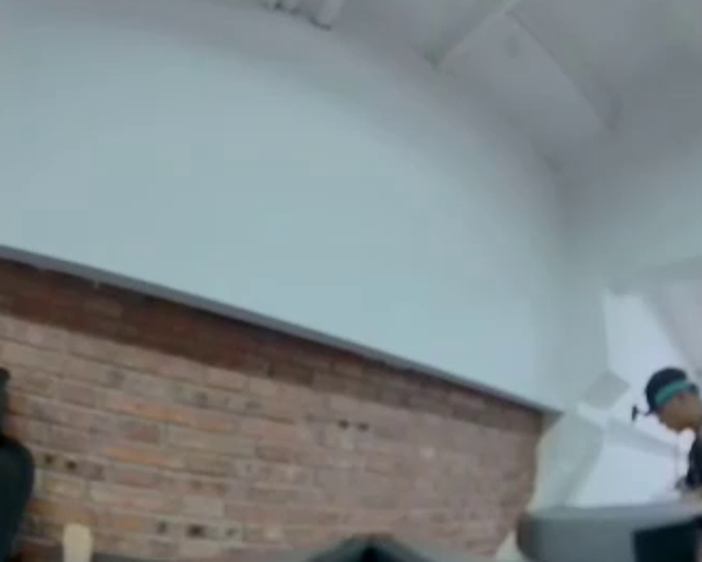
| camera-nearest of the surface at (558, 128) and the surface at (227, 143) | The surface at (227, 143) |
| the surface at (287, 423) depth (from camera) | 0.801 m |
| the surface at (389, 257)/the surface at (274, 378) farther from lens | The surface at (389, 257) |
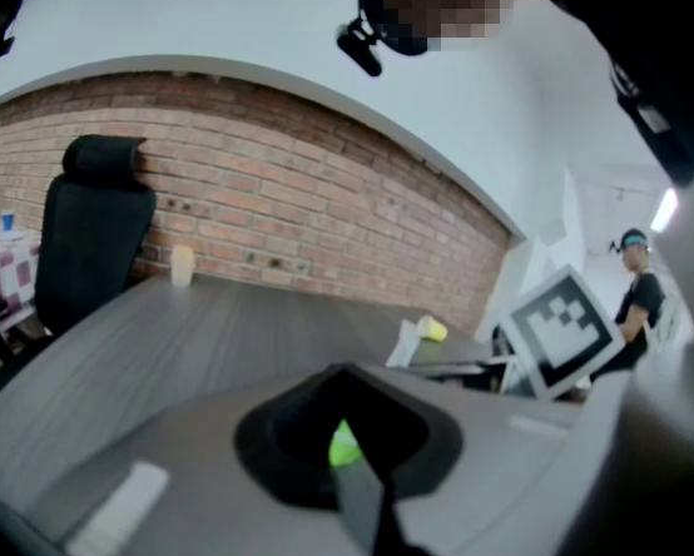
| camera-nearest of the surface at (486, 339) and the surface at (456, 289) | The surface at (456, 289) |
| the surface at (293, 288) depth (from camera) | 0.667 m |
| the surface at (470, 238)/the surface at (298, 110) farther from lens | The surface at (470, 238) |
